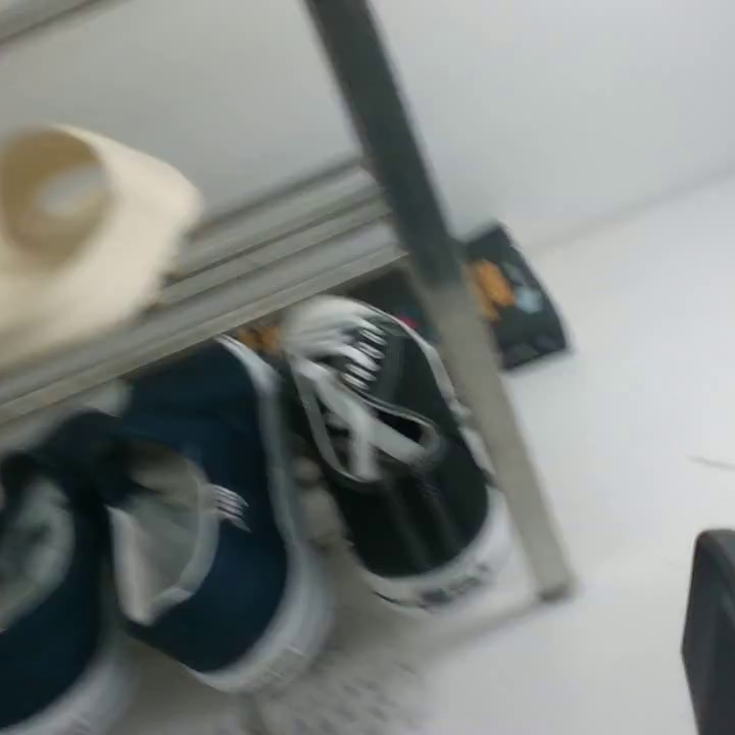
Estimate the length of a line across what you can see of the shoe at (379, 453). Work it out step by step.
Actual size ≈ 7.0 cm
Opposite edges: (326, 479), (466, 413)
Size in pixels = sqrt((466 - 326)^2 + (479 - 413)^2) = 155 px
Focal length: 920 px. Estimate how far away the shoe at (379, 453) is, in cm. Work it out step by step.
Depth = focal length * actual size / size in pixels = 920 * 7.0 / 155 = 41.5 cm
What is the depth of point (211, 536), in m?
0.383
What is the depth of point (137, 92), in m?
0.690
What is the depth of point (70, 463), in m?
0.457
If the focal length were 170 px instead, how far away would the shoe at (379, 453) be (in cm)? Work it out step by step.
Depth = focal length * actual size / size in pixels = 170 * 7.0 / 155 = 7.7 cm
